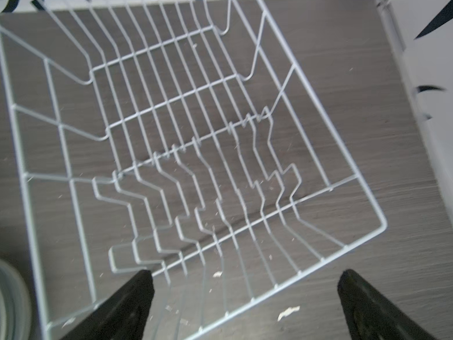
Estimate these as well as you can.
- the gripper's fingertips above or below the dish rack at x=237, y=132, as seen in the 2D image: below
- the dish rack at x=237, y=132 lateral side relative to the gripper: left
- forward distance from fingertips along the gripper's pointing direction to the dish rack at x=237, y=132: 26.2 cm
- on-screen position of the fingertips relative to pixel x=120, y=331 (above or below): above
